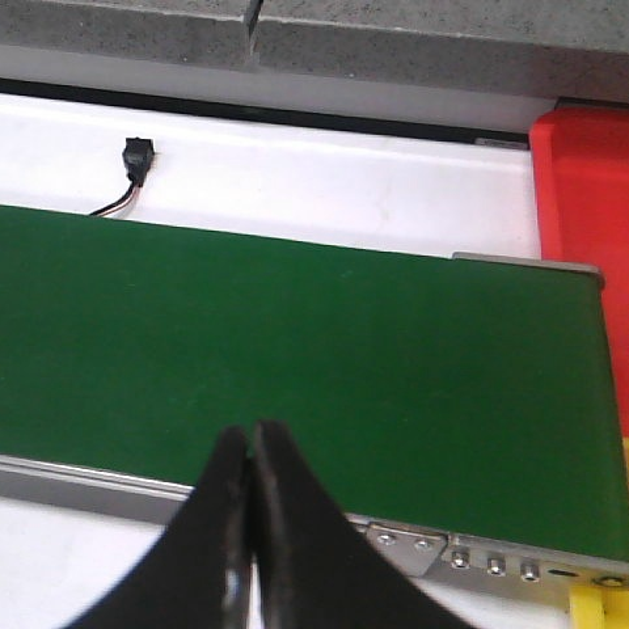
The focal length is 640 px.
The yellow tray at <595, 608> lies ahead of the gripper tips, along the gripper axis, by 12.7 centimetres.
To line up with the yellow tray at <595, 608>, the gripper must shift right.
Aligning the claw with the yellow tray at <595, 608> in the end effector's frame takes 15.2 centimetres right and 16.0 centimetres down.
